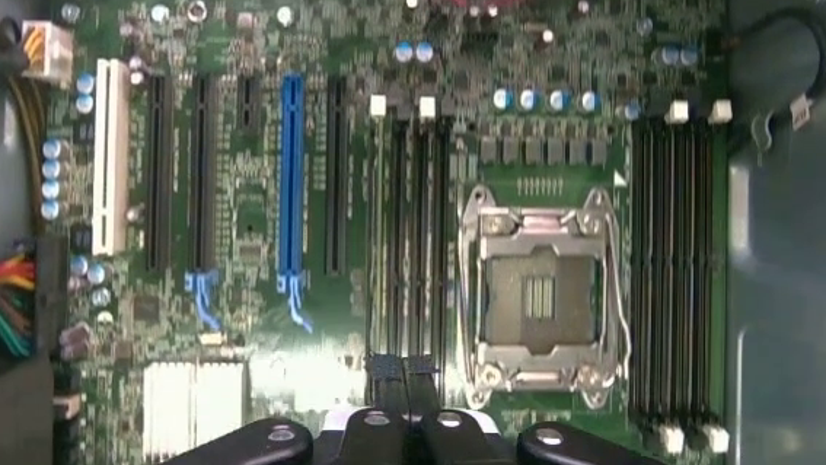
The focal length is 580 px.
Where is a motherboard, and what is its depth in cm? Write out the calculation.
Pixel: (303, 182)
Edges: (65, 233), (723, 219)
Size in pixels = √((723 − 65)² + (233 − 219)²) = 658 px
True size ≈ 31.2 cm
Distance from the camera = focal length × true size ÷ size in pixels = 580 × 31.2 ÷ 658 = 27.5 cm
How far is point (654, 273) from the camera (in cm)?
27.3
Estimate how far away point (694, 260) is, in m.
0.273
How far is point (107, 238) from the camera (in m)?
0.253
